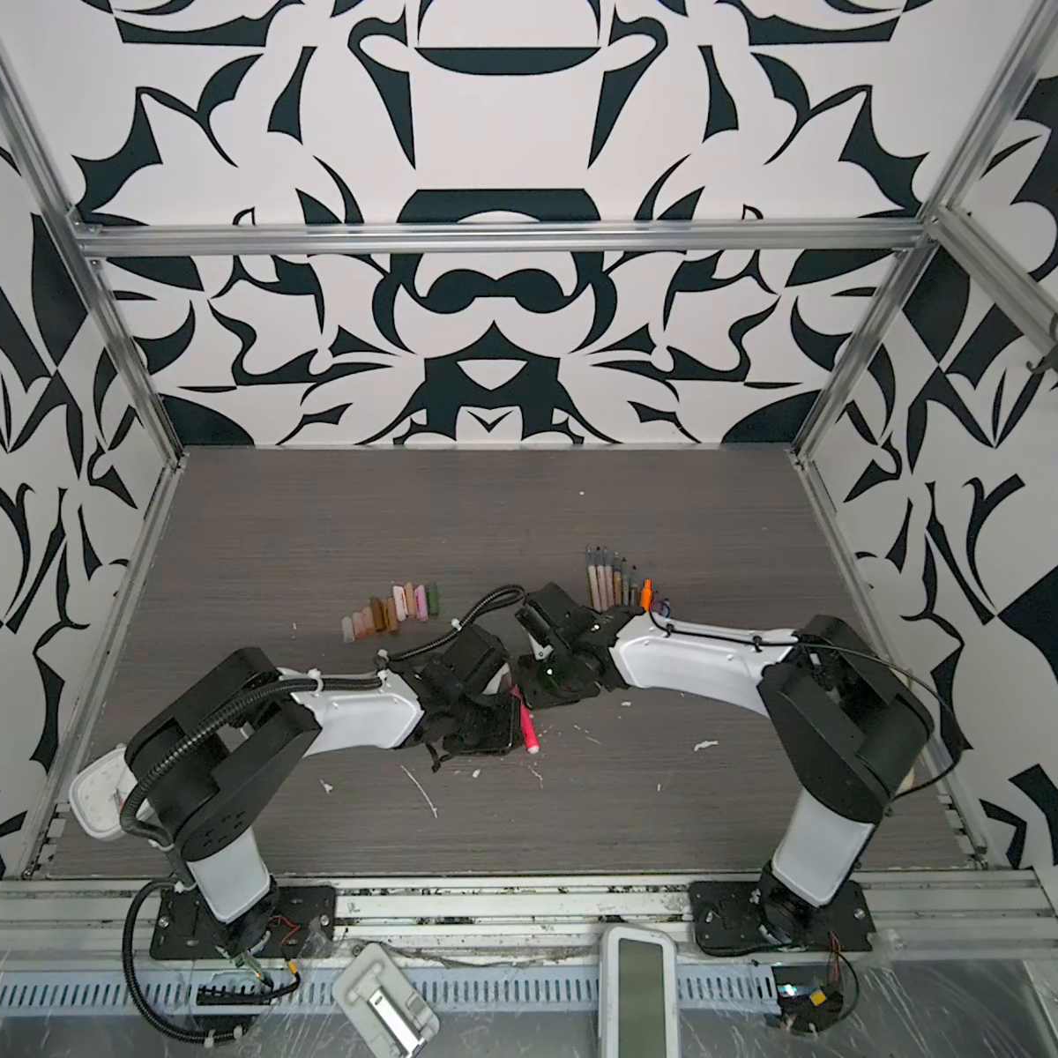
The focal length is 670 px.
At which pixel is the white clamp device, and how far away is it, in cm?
(371, 979), 69.9 cm
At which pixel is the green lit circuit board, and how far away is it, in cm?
(809, 999), 71.1 cm
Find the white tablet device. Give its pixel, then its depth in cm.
(639, 966), 68.8 cm
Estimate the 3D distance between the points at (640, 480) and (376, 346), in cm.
53.0
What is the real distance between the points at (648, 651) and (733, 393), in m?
0.733
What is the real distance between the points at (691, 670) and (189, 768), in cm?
41.4
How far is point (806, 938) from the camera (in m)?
0.667
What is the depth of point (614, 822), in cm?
82.8
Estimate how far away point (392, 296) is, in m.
1.043
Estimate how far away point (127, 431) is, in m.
1.143
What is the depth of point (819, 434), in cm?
121.9
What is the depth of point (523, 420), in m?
1.232
